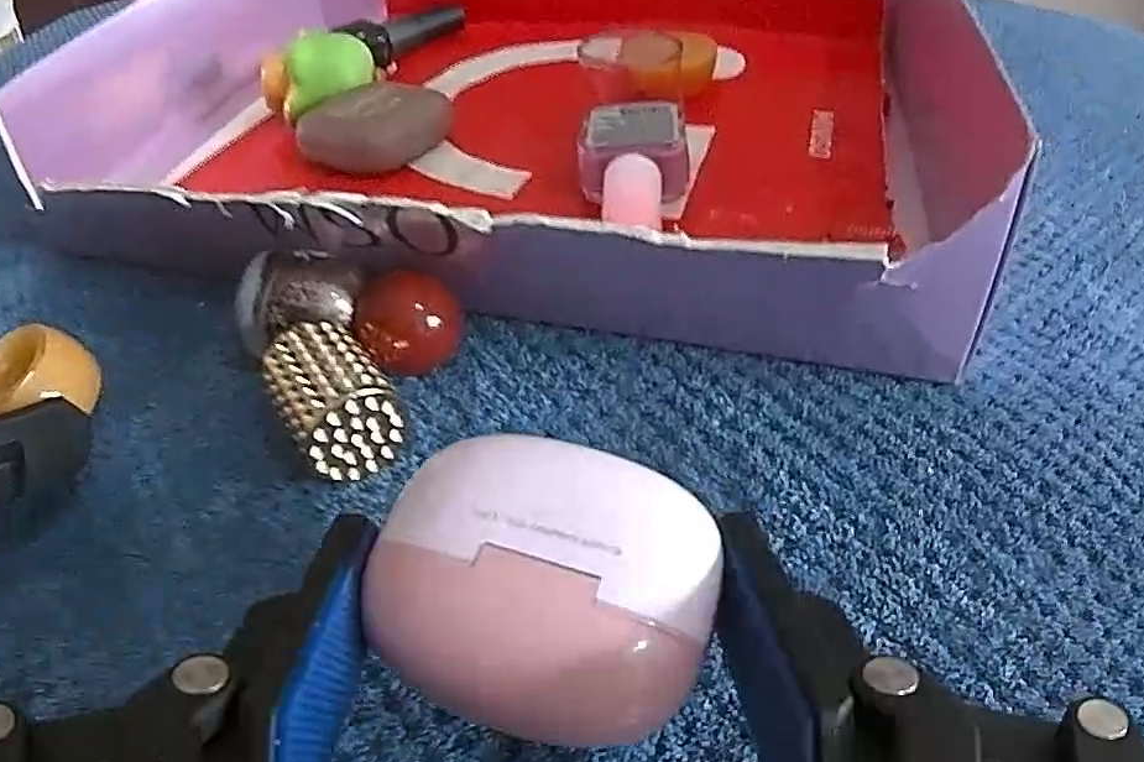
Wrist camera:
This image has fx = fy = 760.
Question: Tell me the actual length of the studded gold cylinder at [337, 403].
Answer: 39 mm

